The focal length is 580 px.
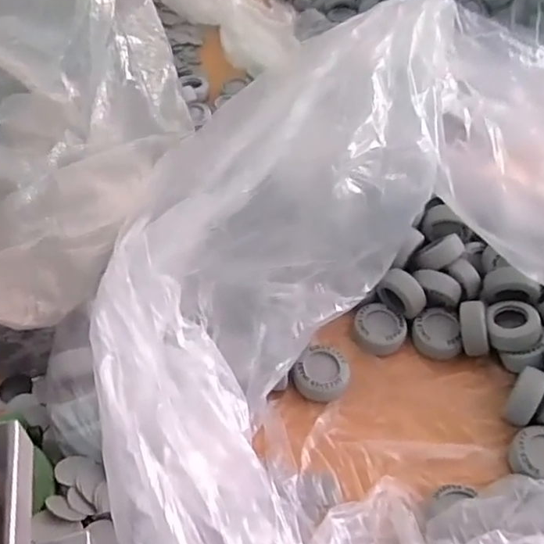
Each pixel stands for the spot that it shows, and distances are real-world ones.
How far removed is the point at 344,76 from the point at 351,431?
288 mm

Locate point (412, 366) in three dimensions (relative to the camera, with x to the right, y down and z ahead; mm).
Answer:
(134, 91, 552)

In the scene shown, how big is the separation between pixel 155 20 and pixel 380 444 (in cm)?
43.2

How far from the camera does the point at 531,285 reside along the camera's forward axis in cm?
54.5

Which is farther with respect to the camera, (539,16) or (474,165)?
(539,16)

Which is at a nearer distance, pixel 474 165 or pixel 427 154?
pixel 427 154

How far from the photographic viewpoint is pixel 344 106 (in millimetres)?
406

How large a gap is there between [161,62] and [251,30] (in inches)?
14.55

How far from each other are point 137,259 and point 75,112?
0.178 m

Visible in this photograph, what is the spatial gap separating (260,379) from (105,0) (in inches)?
12.35

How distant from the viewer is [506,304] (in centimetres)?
54.4

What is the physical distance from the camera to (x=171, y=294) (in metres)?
0.401

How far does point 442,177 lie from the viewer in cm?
48.7

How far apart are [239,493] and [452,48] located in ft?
1.426

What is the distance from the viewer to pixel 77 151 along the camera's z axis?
1.472 ft

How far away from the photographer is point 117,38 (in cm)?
45.6

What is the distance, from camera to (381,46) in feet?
1.379

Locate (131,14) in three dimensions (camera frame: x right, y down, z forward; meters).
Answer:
(-0.127, -0.233, 0.523)

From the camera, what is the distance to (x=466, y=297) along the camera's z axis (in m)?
0.571

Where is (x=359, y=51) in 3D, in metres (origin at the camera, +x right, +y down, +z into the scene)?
(0.064, -0.162, 0.423)

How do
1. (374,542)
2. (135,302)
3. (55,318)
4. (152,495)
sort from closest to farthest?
(152,495), (135,302), (374,542), (55,318)

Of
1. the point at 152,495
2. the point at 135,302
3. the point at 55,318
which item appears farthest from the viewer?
the point at 55,318

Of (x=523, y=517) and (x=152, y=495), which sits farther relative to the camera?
(x=523, y=517)
